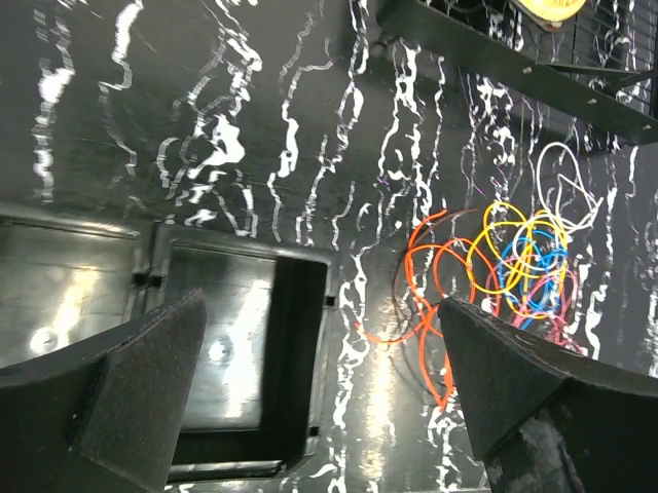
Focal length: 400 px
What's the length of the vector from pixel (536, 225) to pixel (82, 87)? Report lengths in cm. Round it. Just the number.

46

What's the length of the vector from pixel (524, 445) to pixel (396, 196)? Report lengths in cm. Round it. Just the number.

32

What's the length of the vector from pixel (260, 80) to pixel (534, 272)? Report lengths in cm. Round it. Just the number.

36

